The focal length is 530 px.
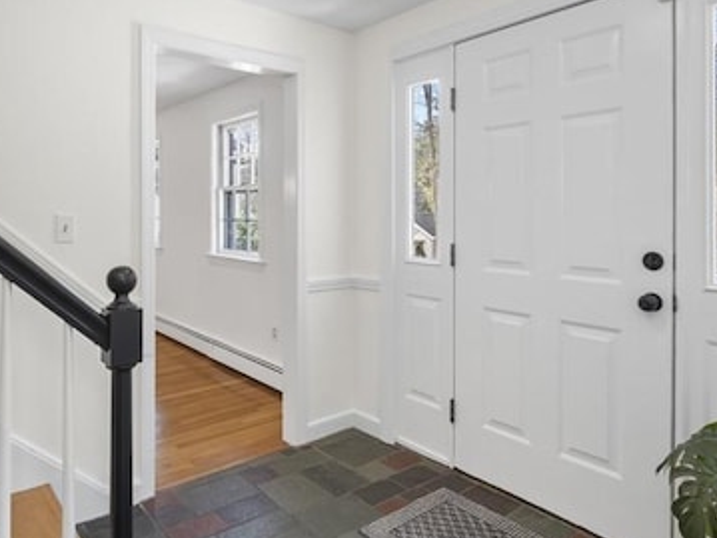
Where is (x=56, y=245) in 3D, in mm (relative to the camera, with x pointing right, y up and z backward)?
(-1237, 100, -2095)

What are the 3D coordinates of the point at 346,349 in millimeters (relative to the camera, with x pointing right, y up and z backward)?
(-85, -468, -3210)

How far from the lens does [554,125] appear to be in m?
2.25

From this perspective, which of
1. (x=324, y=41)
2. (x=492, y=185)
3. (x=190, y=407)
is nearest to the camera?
(x=492, y=185)

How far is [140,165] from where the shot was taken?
2.28 metres

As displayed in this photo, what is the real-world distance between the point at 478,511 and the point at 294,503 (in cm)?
79

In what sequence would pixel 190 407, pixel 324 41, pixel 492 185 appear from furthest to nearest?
1. pixel 190 407
2. pixel 324 41
3. pixel 492 185

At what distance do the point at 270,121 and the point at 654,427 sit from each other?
3.09 m

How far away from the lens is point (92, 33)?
213 cm

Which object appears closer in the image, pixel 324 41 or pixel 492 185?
pixel 492 185

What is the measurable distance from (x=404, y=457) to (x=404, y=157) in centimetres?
159

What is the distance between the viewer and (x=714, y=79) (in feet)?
6.12

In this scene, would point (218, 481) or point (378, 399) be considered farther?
point (378, 399)

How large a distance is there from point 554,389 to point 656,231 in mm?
764

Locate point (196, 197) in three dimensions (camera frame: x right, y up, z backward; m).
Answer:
(-1.54, 0.68, -4.90)

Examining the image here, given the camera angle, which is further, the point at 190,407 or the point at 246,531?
the point at 190,407

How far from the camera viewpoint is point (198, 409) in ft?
11.5

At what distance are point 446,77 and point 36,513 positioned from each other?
98.7 inches

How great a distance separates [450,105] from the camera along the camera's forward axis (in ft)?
8.59

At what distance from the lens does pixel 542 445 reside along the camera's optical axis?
7.87ft

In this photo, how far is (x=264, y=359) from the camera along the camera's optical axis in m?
4.04

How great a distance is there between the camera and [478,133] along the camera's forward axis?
2.52 metres

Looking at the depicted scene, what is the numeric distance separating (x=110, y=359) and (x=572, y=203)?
1814 millimetres
